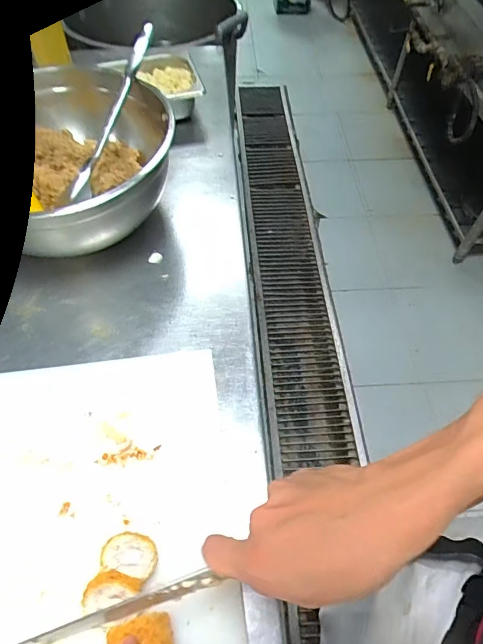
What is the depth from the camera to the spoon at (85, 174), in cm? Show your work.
Edge pixels: (153, 26), (72, 203)
Physical size across the line of sight: about 28.7 cm
Apparent size = sqrt((153 - 72)^2 + (203 - 26)^2) = 195 px
Focal length: about 430 px
Depth = focal length * physical size / apparent size = 430 * 28.7 / 195 = 63.3 cm
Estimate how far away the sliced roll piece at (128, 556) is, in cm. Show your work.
Edge pixels: (102, 546), (157, 562)
Physical size across the line of sight: about 5.3 cm
Apparent size = sqrt((157 - 102)^2 + (562 - 546)^2) = 57 px
Depth = focal length * physical size / apparent size = 430 * 5.3 / 57 = 40.0 cm
